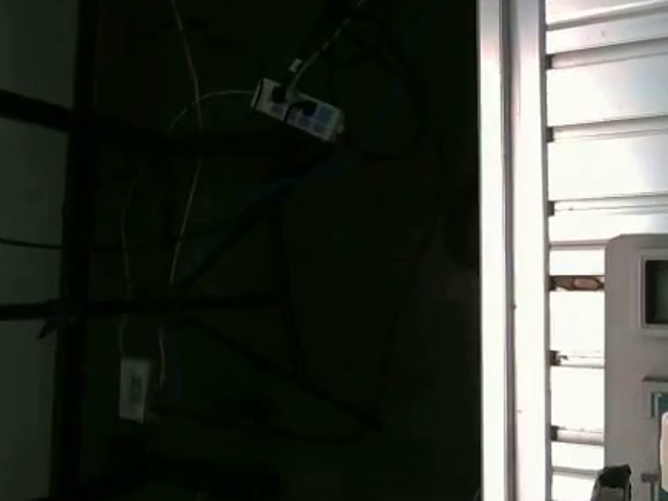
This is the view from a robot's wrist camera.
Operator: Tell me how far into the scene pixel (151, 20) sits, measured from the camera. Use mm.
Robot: 1396
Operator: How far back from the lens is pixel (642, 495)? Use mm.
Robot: 270
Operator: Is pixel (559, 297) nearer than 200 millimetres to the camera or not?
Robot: no
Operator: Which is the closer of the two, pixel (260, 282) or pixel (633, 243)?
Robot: pixel (633, 243)
